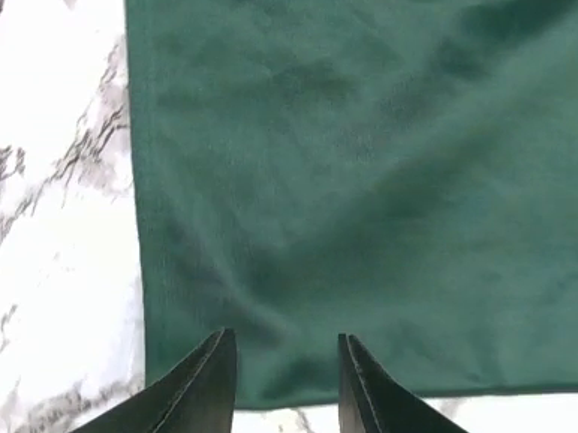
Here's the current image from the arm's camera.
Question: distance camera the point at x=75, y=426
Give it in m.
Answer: 0.214 m

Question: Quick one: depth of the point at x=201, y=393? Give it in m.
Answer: 0.103 m

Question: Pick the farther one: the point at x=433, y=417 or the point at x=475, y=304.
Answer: the point at x=475, y=304

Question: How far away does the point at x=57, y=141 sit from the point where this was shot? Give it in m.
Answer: 0.202 m

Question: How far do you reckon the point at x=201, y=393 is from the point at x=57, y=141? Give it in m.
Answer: 0.129 m

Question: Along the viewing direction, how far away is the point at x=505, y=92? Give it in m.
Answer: 0.213 m

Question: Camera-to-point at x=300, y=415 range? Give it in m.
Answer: 0.223 m

